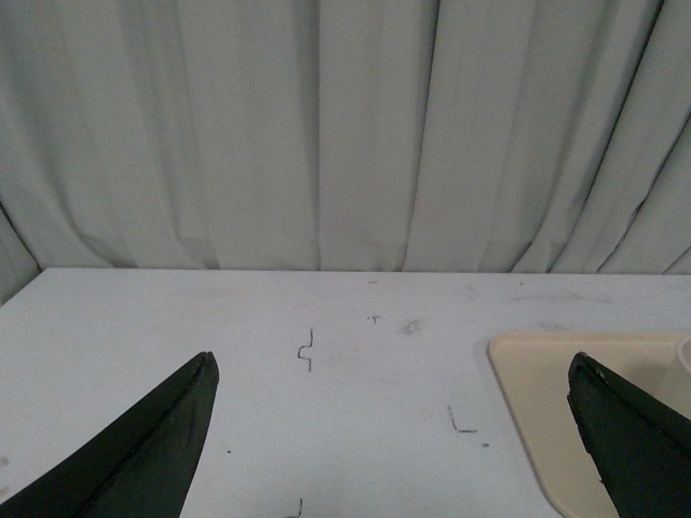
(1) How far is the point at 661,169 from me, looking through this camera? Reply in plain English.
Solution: It's about 53.9 centimetres away.
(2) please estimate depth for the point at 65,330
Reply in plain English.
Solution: Depth: 51.5 centimetres.
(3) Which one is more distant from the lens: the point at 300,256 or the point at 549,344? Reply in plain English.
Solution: That's the point at 300,256.
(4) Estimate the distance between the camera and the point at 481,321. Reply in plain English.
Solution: I'd estimate 54.0 centimetres.
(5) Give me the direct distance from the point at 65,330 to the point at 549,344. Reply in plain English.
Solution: ~57.5 centimetres
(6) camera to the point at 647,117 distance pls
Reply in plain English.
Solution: The camera is 48.9 centimetres from the point at 647,117.
